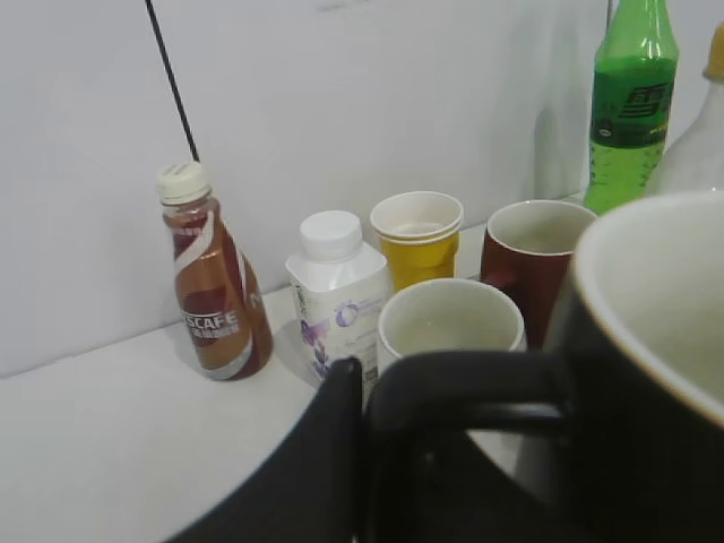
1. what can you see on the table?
A Nescafe bottle, a small white bottle with purple print, a green bottle, several cups and mugs, and part of a white bottle at the right edge.
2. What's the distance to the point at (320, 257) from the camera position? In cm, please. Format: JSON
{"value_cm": 34.5}
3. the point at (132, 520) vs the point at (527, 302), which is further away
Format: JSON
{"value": "point at (527, 302)"}
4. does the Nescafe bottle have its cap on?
Yes, it has a white cap on.
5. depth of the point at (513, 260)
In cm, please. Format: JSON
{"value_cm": 37.2}
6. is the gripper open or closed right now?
I can't tell for sure, since the dark gripper part at the bottom is blurry and only partly in view.
